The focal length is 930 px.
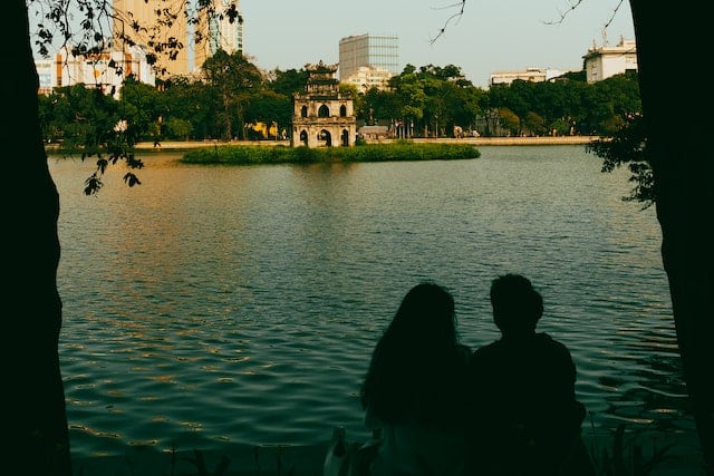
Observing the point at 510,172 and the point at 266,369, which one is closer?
the point at 266,369

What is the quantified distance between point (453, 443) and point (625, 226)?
83.2 ft

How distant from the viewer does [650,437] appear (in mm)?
5992

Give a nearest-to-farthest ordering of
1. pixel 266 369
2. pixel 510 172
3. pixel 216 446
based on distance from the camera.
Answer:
pixel 216 446, pixel 266 369, pixel 510 172

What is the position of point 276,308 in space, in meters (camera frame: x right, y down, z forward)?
(-1.38, 1.20, 15.87)

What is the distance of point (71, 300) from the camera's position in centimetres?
1686

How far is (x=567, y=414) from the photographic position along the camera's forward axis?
3861mm

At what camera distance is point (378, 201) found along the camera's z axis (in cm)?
3959

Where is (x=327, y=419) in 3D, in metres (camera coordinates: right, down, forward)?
(-0.30, 1.85, 9.41)

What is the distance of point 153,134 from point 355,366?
458cm

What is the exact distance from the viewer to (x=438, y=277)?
19344mm

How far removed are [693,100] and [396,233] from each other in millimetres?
23871

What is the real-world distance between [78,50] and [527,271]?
14094 millimetres

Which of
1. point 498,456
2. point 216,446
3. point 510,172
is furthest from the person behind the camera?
point 510,172

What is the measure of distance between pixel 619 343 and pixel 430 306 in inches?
375

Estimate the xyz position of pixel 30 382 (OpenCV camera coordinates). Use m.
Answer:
(-1.39, 0.62, 3.96)

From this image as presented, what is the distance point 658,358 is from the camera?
469 inches

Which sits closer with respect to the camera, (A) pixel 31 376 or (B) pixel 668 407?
(A) pixel 31 376

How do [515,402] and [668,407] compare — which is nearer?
[515,402]

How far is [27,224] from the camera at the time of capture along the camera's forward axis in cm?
396

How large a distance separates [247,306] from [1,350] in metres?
12.3

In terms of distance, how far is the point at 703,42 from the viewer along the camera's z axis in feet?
11.7

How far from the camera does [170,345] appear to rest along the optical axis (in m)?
13.2
